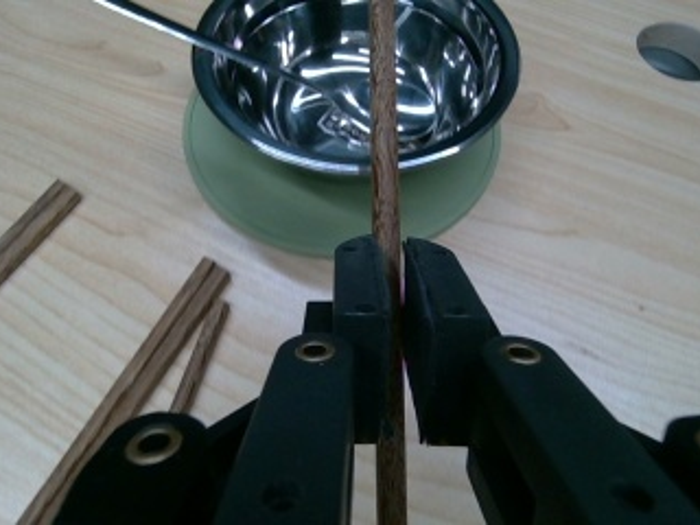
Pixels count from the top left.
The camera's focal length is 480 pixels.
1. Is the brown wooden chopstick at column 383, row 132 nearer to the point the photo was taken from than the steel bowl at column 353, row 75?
yes
